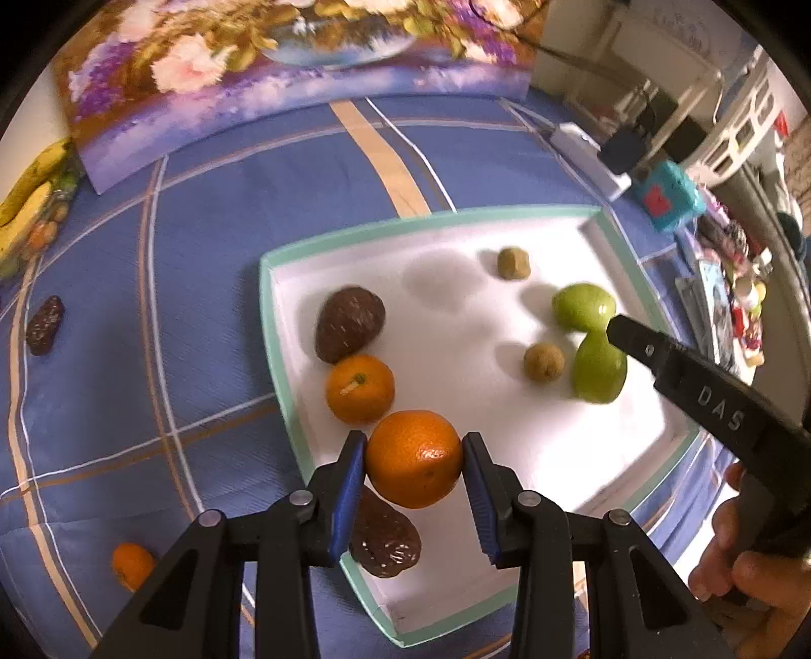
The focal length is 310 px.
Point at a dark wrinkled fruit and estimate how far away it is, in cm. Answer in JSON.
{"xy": [386, 545], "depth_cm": 12.6}
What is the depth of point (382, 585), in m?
0.141
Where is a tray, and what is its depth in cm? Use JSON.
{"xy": [460, 328], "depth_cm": 19.4}
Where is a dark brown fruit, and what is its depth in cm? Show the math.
Position in the image: (353, 314)
Opposite edges: (316, 353), (374, 295)
Size in pixels = √((374 - 316)² + (353 - 295)²) = 82 px
Physical size ≈ 4.4 cm
Depth = focal length · physical size / size in pixels = 310 · 4.4 / 82 = 16.6 cm
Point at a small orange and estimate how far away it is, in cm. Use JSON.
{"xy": [415, 447], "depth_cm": 10.1}
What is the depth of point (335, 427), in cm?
16.3
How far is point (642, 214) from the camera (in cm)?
29.8
